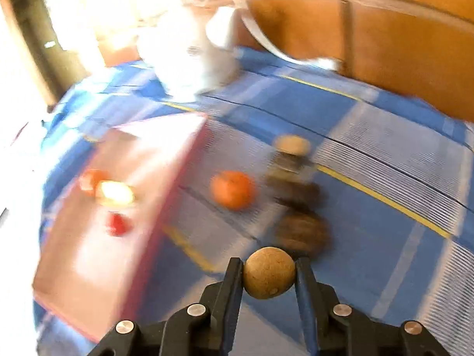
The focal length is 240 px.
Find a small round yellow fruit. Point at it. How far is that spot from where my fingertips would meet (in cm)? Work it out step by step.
Where the fingertips would meet: pixel (270, 266), depth ≈ 12.9 cm
Small round yellow fruit: pixel (270, 268), depth ≈ 10.8 cm
Forward = object depth - fingertip depth = 10.8 - 12.9 = -2.1 cm
Right of the fingertips ≈ 0.0 cm
Down from the fingertips ≈ -0.5 cm
Straight-line distance = √(forward² + right² + down²) = √((-2.1)² + 0.0² + (-0.5)²) = 2.2 cm
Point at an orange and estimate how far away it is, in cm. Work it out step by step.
Location: (233, 189)
Edge pixels: (211, 190), (255, 190)
Span in the image = 255 - 211 = 44 px
Actual span ≈ 4.4 cm
Distance from the camera = focal length · actual span / span in the image = 240 · 4.4 / 44 = 24.0 cm
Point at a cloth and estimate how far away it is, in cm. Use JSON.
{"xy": [451, 233], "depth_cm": 18.9}
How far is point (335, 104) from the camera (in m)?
0.325
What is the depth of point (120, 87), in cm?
59.1
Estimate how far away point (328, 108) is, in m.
0.322
